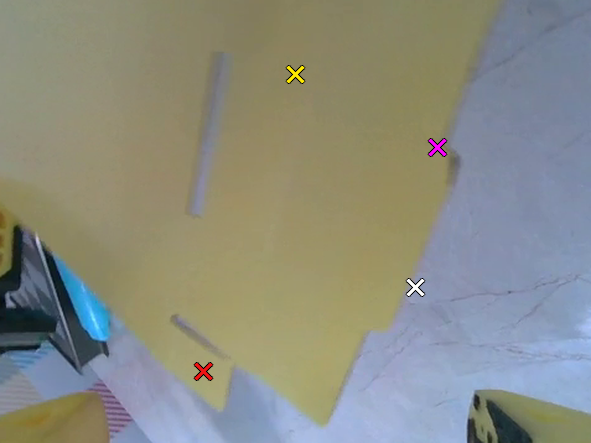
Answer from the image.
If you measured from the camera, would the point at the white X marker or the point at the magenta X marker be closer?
The point at the magenta X marker.
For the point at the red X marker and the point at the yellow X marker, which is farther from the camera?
The point at the red X marker.
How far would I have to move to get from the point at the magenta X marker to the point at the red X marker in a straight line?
11.4 centimetres.
